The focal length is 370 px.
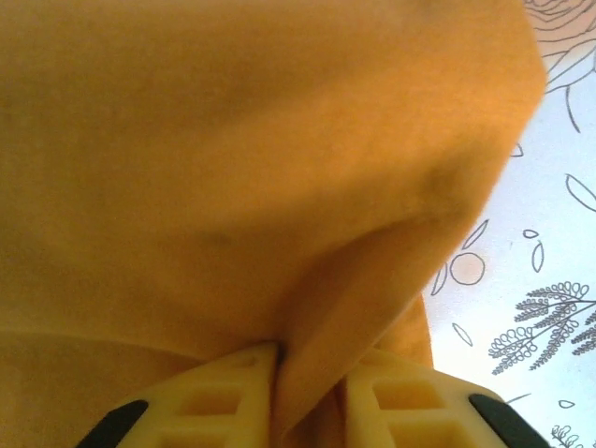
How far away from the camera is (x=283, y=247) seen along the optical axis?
0.088 metres

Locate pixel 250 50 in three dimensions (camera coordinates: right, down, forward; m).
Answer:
(-0.011, -0.040, 0.083)

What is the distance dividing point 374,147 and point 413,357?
5.5 cm

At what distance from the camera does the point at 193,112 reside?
8.6 cm

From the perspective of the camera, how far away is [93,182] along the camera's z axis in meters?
0.090

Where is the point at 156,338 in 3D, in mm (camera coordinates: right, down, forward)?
(-38, 31, 97)

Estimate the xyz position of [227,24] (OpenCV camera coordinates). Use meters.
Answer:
(-0.016, -0.046, 0.084)

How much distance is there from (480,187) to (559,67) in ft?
0.121

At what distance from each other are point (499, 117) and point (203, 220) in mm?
74

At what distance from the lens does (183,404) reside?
67 millimetres

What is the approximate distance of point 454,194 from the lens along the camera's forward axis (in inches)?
3.29

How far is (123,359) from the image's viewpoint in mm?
101

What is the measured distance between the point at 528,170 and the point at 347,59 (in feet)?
0.181

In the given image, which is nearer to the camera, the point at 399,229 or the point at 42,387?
the point at 399,229

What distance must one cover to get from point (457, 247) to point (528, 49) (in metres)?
0.051

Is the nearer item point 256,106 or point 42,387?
point 256,106

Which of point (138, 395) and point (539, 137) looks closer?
point (138, 395)

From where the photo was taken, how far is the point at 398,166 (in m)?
0.080

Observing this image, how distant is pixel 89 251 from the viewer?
3.73 inches

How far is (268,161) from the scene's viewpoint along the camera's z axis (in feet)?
0.276

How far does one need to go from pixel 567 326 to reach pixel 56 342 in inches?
5.60
